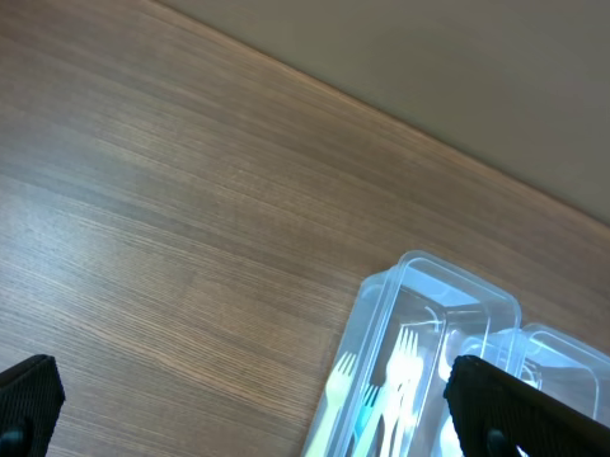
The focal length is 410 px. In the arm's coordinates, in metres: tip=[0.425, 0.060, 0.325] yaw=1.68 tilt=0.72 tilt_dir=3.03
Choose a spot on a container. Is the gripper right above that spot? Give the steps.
Container: pixel (426, 304)
Where the gripper would land: (192, 341)
Offset right in the image ≈ 0.263 m
Offset up in the image ≈ 0.043 m
Image right, in the arm's axes = (cos(yaw), sin(yaw)) = (cos(1.68), sin(1.68)) = (-0.109, 0.994)
Image up, in the arm's axes = (-sin(yaw), cos(yaw)) = (-0.994, -0.109)
Move = offset right * image right + offset up * image up = 0.263 * (-0.109, 0.994) + 0.043 * (-0.994, -0.109) = (-0.071, 0.257) m
Goal = tip + move = (0.425, 0.060) + (-0.071, 0.257) = (0.354, 0.317) m
Length of the move = sqrt((-0.071)^2 + 0.257^2) = 0.267 m
Lined up (within 0.02 m)? 0.267 >= 0.02, so no
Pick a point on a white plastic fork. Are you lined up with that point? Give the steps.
White plastic fork: pixel (338, 380)
Where the gripper would land: (192, 341)
Offset right in the image ≈ 0.153 m
Offset up in the image ≈ -0.039 m
Image right, in the arm's axes = (cos(yaw), sin(yaw)) = (cos(1.68), sin(1.68)) = (-0.109, 0.994)
Image up, in the arm's axes = (-sin(yaw), cos(yaw)) = (-0.994, -0.109)
Move = offset right * image right + offset up * image up = 0.153 * (-0.109, 0.994) + (-0.039) * (-0.994, -0.109) = (0.022, 0.156) m
Goal = tip + move = (0.425, 0.060) + (0.022, 0.156) = (0.447, 0.216) m
Length of the move = sqrt(0.022^2 + 0.156^2) = 0.158 m
Lined up (within 0.02 m)? 0.158 >= 0.02, so no
